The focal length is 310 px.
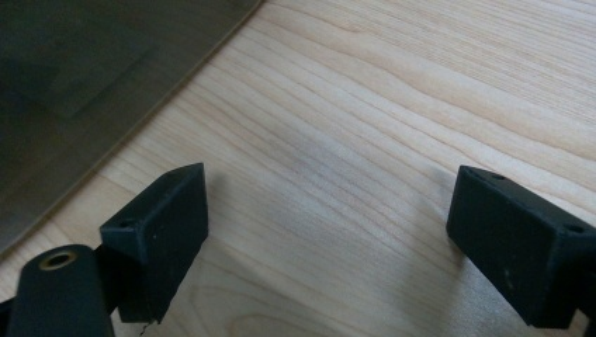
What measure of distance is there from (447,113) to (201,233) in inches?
4.07

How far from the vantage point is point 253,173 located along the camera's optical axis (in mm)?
110

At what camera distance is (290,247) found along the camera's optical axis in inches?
3.84

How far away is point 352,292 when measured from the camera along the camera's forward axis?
0.091 metres

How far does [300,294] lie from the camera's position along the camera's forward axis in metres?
0.091

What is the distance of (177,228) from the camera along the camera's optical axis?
2.83 inches

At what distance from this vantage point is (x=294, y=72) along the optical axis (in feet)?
0.436

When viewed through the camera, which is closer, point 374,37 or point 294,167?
point 294,167

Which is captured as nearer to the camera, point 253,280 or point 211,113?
point 253,280

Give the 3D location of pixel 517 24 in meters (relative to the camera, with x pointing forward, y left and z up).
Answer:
(0.147, -0.107, 0.070)

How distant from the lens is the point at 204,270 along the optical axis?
9.4 centimetres

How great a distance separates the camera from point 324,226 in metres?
0.101

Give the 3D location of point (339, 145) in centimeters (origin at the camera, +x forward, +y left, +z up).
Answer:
(11.5, -1.6, 0.9)

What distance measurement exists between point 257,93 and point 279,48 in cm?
2.8

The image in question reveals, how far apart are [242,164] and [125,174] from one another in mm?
42

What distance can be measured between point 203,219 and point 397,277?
0.061 metres

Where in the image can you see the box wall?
(70, 84)

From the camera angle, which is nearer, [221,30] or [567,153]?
[567,153]
